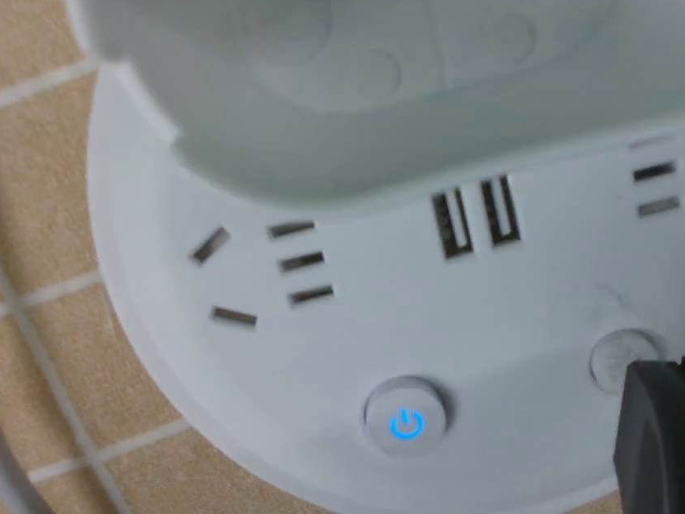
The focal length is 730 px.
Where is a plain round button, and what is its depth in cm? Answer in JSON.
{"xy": [612, 356], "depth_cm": 14.3}
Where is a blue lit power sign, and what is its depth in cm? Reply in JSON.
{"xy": [406, 416], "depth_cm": 14.3}
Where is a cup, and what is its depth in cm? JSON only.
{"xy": [446, 48], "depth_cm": 12.8}
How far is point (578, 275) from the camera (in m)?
0.139
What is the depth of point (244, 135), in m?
0.099
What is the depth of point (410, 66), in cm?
12.9
